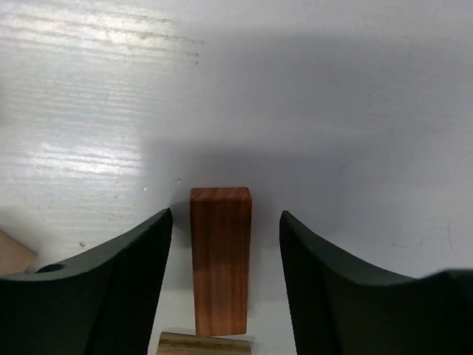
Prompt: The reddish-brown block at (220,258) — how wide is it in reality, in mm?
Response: 29 mm.

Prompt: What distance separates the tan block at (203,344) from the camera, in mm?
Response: 180 mm.

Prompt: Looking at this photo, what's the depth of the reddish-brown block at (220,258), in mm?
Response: 144 mm.

